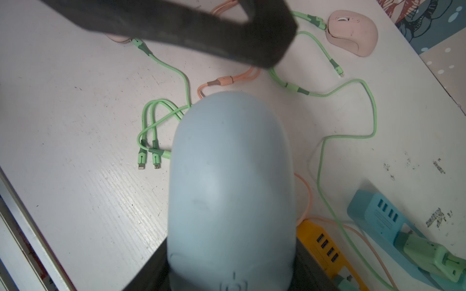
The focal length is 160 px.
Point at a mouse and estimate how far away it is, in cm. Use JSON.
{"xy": [352, 32], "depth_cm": 29.5}
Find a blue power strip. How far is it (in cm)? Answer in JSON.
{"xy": [376, 215], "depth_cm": 24.4}
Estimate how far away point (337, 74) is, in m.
0.312
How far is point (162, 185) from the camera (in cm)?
22.8
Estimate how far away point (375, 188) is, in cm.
28.6
